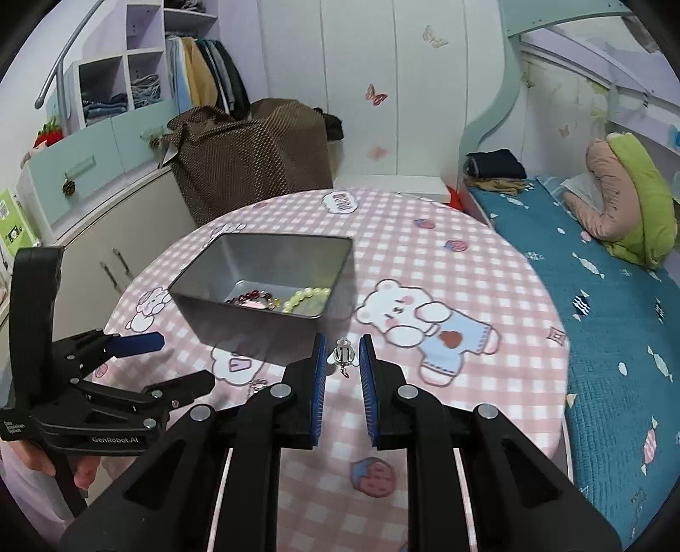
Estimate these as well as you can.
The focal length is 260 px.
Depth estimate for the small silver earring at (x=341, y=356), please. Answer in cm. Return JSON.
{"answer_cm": 12.9}

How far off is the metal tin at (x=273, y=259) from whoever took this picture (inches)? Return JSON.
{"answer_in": 10.2}

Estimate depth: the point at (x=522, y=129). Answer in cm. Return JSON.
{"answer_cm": 108.4}

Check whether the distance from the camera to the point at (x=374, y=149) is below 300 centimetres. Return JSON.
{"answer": true}

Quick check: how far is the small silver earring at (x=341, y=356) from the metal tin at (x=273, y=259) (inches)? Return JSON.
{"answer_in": 6.2}

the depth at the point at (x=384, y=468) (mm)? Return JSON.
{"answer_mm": 134}

